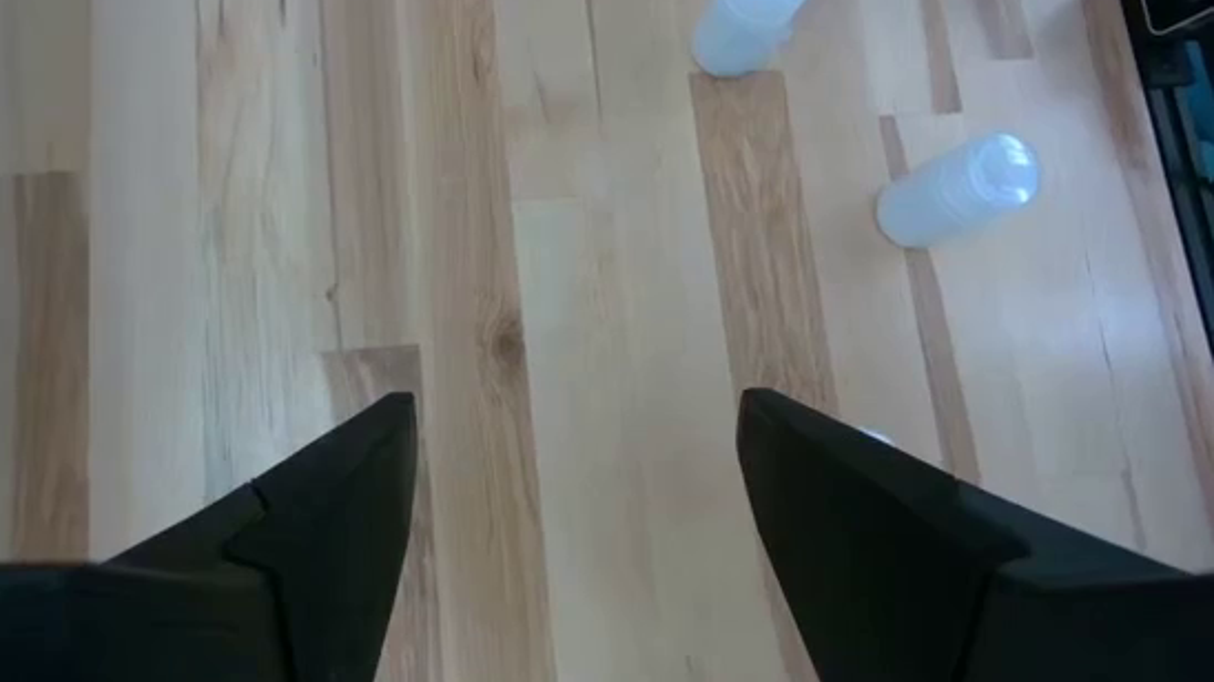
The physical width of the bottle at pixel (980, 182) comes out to 31 millimeters.
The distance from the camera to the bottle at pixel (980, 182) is 271 millimeters.
